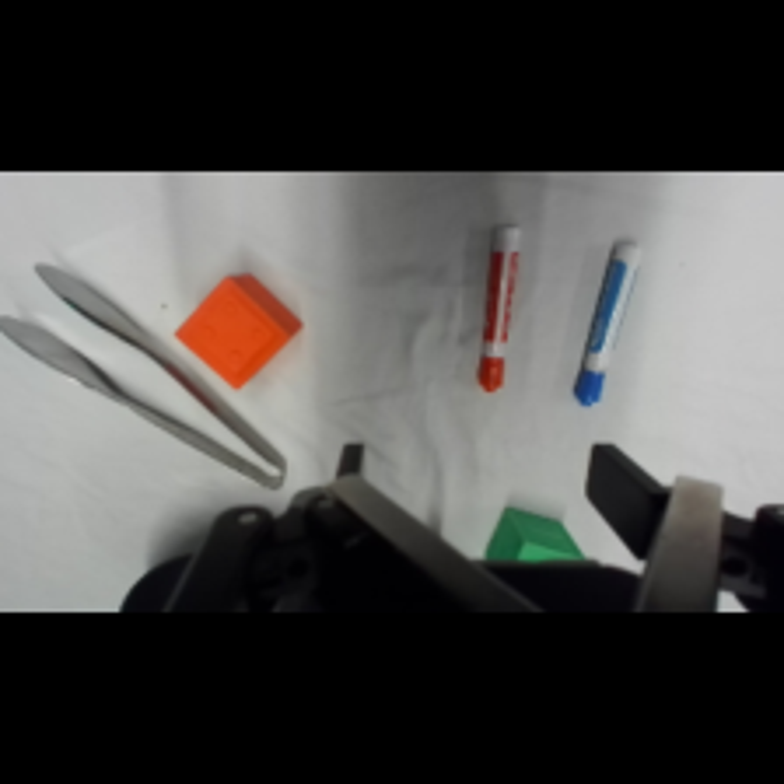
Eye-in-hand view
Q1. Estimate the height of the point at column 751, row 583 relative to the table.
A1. 26.7 cm

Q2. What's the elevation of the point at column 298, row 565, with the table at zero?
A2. 25.9 cm

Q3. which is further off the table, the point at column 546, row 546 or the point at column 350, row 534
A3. the point at column 350, row 534

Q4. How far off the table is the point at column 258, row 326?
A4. 5.0 cm

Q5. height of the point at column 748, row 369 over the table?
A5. 0.0 cm

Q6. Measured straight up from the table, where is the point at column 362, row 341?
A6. 0.0 cm

